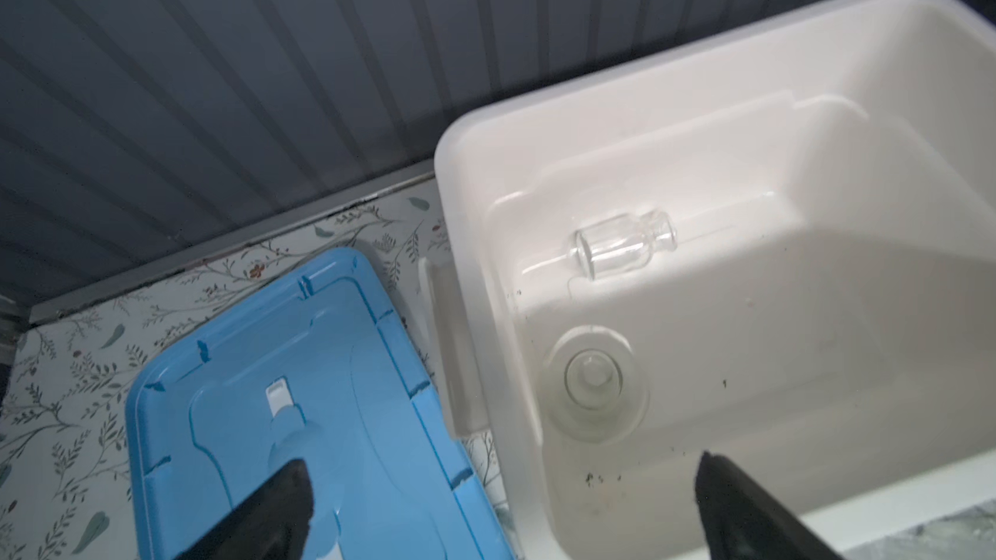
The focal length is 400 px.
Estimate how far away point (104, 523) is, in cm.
33.1
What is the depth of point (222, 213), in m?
0.450
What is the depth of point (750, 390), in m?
0.314
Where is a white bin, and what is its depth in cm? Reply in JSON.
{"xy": [842, 331], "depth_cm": 32.4}
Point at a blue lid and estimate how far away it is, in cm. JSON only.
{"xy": [298, 377], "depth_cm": 36.0}
